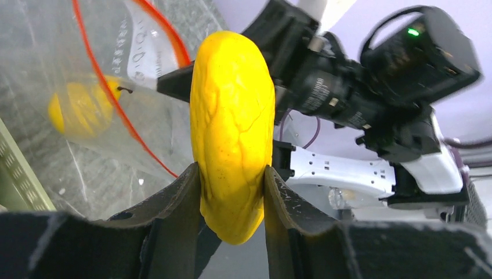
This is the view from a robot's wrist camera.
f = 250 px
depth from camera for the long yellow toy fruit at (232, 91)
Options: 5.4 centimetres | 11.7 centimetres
11.7 centimetres

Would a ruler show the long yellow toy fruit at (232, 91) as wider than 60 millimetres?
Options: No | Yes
No

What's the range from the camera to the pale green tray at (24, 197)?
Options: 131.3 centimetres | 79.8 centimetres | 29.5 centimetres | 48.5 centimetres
29.5 centimetres

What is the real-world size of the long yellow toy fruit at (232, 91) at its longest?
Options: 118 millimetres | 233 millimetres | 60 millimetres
118 millimetres

